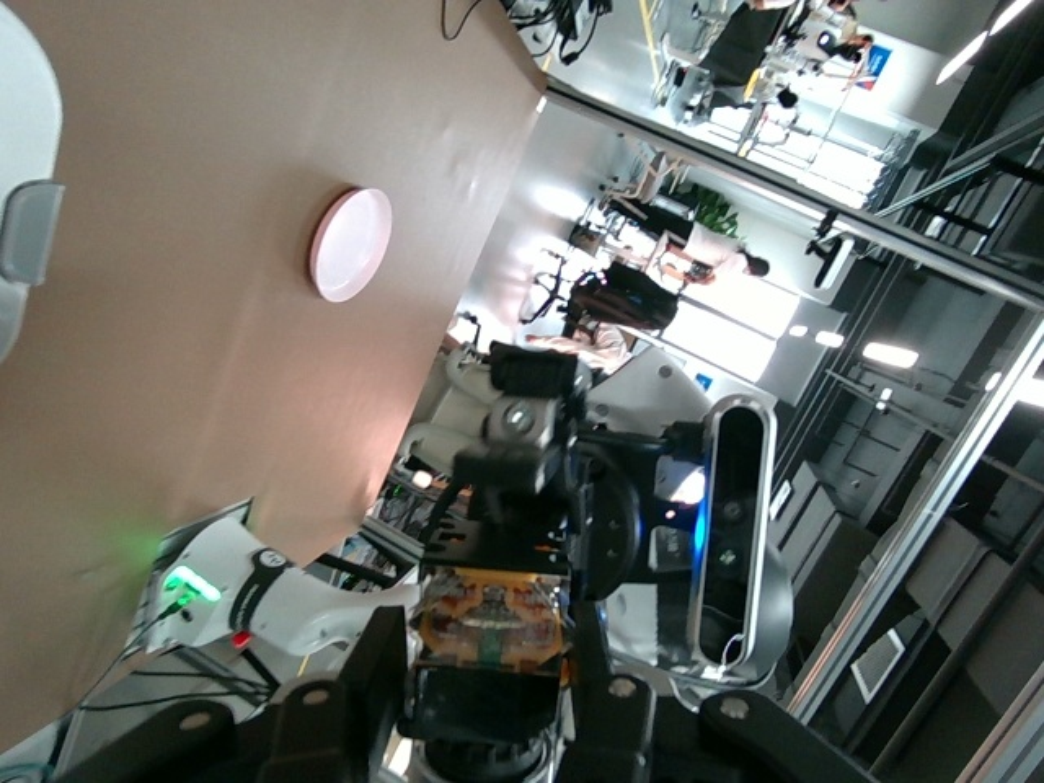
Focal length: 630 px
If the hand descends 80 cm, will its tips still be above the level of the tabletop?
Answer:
no
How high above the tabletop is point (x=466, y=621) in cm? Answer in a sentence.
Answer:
Its height is 49 cm.
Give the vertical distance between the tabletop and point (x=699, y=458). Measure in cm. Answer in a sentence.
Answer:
It's 54 cm up.
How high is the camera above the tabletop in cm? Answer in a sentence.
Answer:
The camera is at 51 cm.
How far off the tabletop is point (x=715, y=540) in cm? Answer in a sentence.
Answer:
It's 56 cm up.
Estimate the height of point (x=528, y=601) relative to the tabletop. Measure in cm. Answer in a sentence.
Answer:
Its height is 50 cm.
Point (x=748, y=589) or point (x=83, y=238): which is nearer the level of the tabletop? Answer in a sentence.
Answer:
Point (x=83, y=238) is lower.
